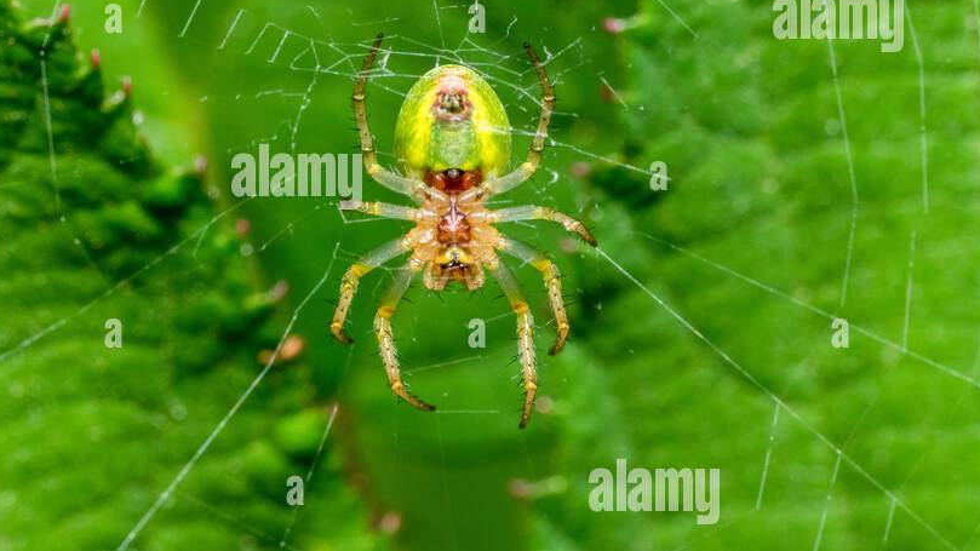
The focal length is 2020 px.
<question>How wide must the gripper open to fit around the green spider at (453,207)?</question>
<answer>0.9 centimetres</answer>
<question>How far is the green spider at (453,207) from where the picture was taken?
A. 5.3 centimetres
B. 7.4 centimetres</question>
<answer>B</answer>
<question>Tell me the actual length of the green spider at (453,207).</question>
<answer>1.3 centimetres</answer>
